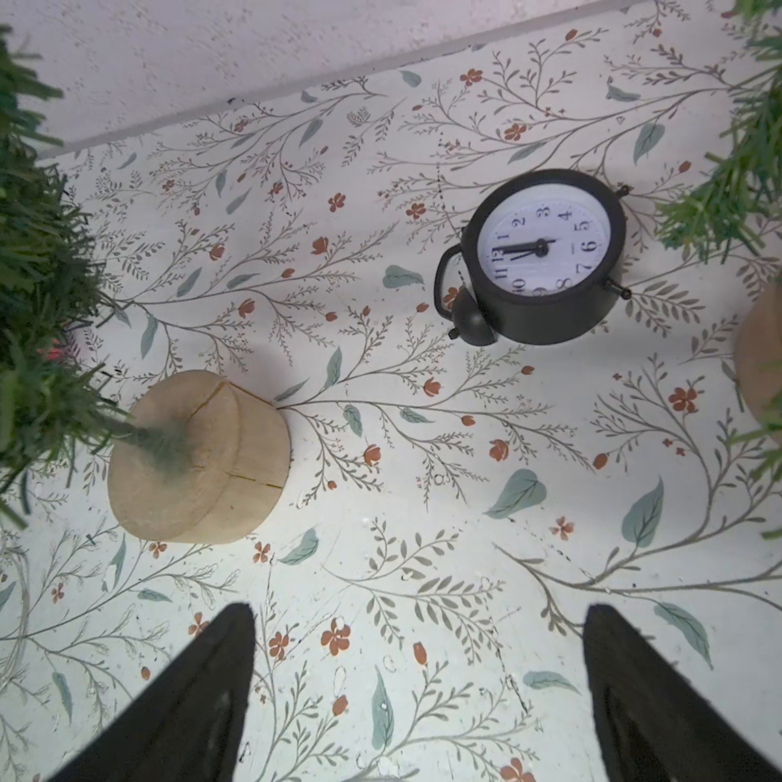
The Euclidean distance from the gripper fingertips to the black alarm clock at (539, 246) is 20 cm.
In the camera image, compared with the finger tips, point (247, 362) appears higher.
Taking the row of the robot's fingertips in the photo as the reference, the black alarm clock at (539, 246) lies above it.
